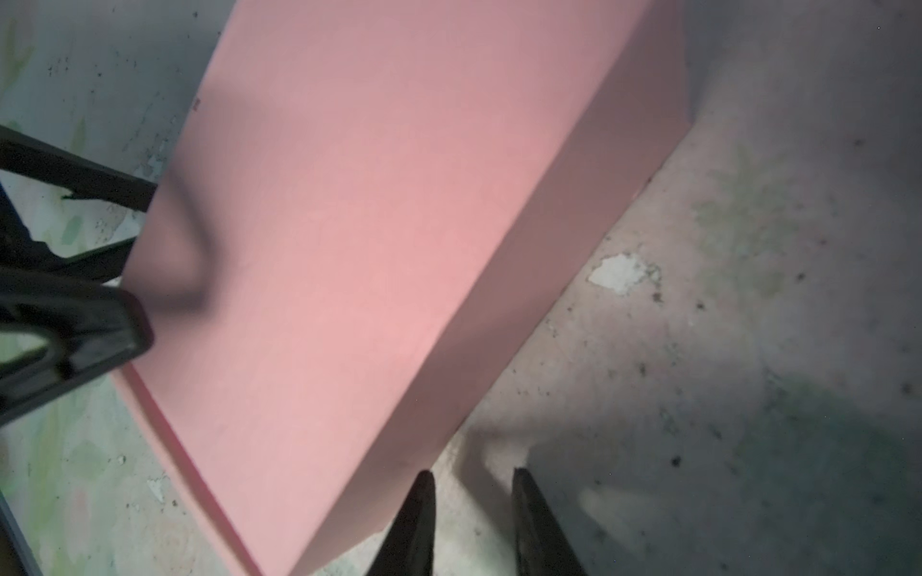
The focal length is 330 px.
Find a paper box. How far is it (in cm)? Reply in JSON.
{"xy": [374, 224], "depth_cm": 7.1}
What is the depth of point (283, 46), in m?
0.085
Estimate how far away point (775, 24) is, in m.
0.081
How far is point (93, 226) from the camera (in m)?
0.200
